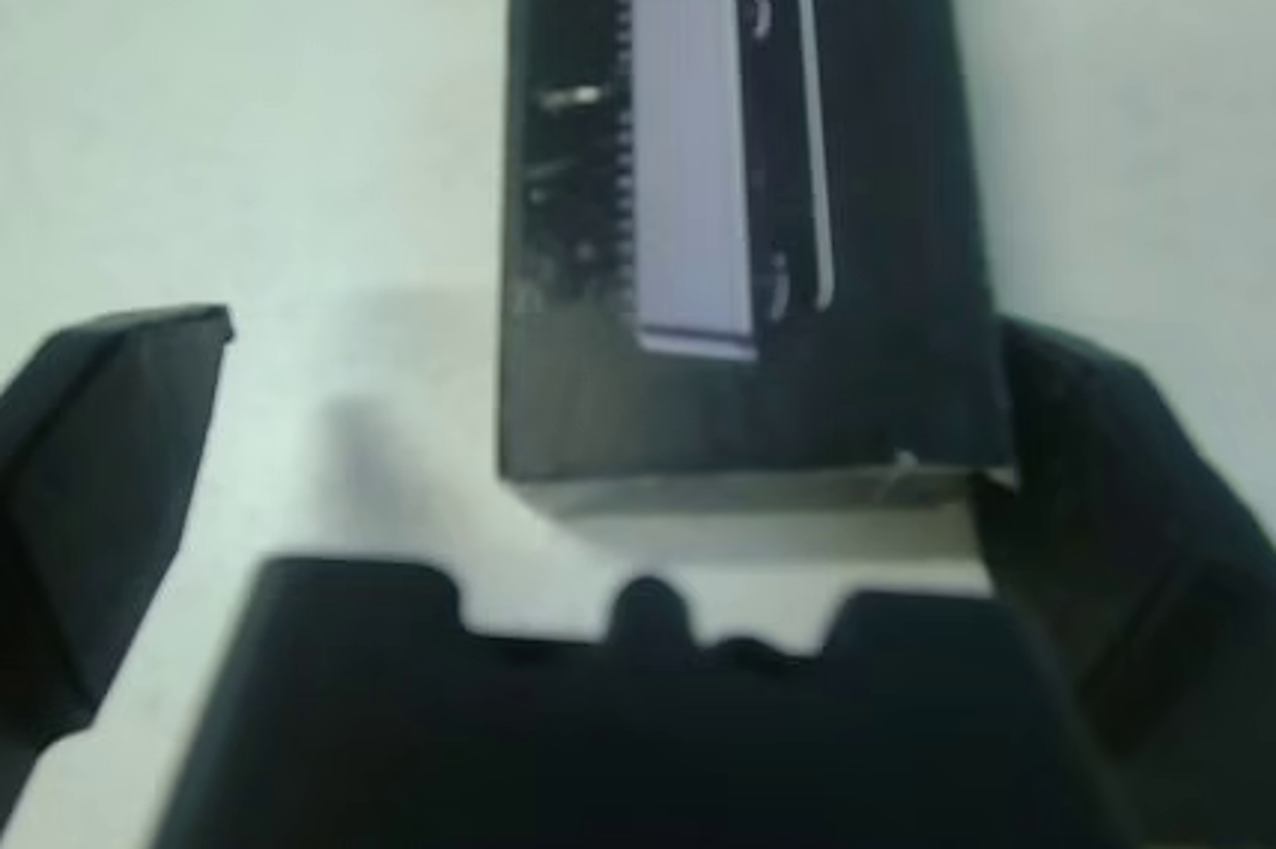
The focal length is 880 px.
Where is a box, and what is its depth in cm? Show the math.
Pixel: (746, 320)
Edge pixels: (508, 106), (961, 95)
Size in the image = sqrt((961 - 508)**2 + (106 - 95)**2) = 453 px
True size ~ 5.5 cm
Depth = focal length * true size / size in the image = 880 * 5.5 / 453 = 10.7 cm
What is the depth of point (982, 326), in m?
0.10
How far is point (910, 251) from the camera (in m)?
0.10
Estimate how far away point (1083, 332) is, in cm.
11.6
